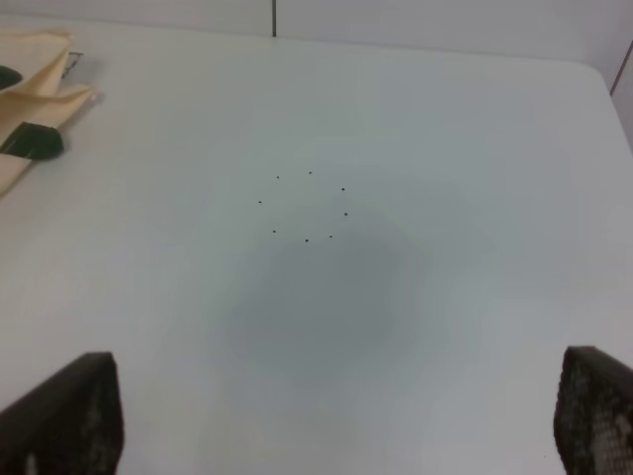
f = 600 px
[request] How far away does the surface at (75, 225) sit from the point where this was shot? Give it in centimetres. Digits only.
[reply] 50.3
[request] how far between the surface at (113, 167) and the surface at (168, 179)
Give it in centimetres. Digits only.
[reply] 5.4
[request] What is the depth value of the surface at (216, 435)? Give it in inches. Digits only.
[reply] 15.0
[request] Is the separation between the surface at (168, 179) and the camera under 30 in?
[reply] Yes.
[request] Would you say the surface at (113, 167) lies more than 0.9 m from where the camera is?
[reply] No.
